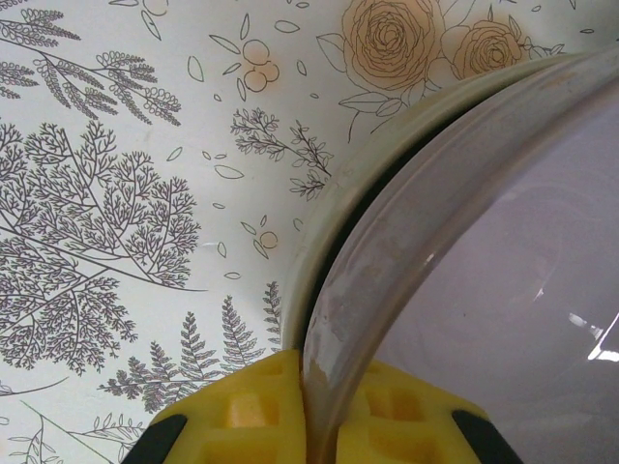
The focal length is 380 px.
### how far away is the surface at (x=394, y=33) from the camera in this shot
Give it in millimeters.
I'd estimate 142 millimeters.

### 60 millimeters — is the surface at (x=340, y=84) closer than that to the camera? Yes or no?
No.

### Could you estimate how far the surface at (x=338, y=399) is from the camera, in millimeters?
Its depth is about 63 millimeters.

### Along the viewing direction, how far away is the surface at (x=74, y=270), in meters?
Maybe 0.150 meters.

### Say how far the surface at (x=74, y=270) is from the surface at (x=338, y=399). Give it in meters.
0.133 meters

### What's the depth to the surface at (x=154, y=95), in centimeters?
I'd say 13.7 centimeters.

